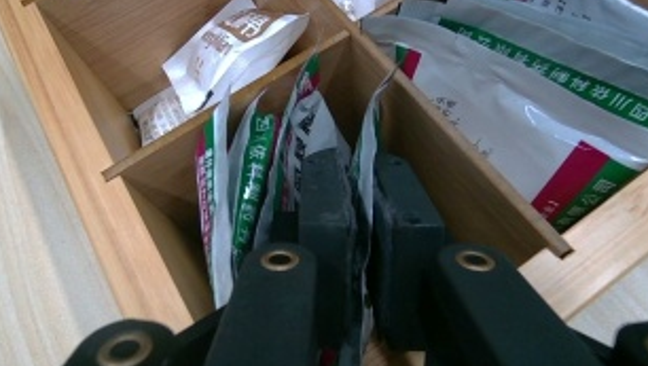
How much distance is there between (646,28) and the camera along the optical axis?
0.365 feet

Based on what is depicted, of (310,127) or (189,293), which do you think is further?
(310,127)

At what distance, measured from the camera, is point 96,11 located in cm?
14.4

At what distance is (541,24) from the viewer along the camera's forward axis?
0.343 ft

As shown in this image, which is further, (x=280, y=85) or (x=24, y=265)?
(x=24, y=265)

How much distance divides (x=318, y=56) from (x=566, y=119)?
0.198ft

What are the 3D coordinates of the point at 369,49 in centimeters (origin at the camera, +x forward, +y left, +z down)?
(11.3, -1.1, -3.3)

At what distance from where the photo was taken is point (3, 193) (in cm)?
18.7

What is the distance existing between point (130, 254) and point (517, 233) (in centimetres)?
8.1

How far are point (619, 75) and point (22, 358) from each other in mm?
200

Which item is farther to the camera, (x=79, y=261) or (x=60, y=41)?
(x=79, y=261)

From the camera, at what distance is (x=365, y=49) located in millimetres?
113

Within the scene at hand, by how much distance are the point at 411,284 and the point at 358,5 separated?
0.269 ft

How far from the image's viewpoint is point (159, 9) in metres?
0.157

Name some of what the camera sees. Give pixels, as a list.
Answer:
- silvery sachet (363, 189)

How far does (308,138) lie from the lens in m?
0.123

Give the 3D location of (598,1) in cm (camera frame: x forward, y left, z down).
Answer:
(11.8, -7.1, -4.7)

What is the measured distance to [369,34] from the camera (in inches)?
4.65
